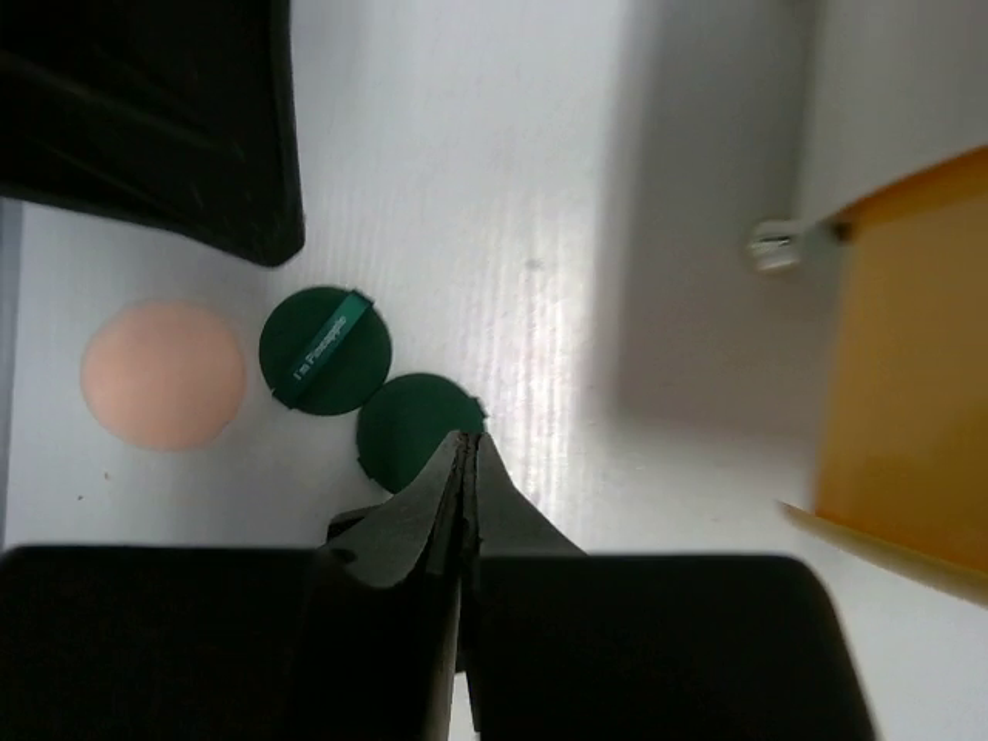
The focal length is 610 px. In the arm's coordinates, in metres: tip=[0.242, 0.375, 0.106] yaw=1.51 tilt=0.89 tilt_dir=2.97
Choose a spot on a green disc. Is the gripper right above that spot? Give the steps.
Green disc: pixel (420, 433)
Spot straight below the gripper: (448, 418)
Gap right in the picture ~ -0.011 m
Gap up in the picture ~ -0.006 m
Picture right, in the arm's axes = (cos(yaw), sin(yaw)) = (cos(1.51), sin(1.51)) = (0.061, 0.998)
Picture up, in the arm's axes = (-sin(yaw), cos(yaw)) = (-0.998, 0.061)
Move = gap right * picture right + gap up * picture up = -0.011 * (0.061, 0.998) + (-0.006) * (-0.998, 0.061) = (0.005, -0.011) m
Target = tip + move = (0.242, 0.375) + (0.005, -0.011) = (0.247, 0.364) m
Length of the move = sqrt(0.005**2 + (-0.011)**2) = 0.012 m
Lined up (within 0.02 m)? 0.012 < 0.02, so yes
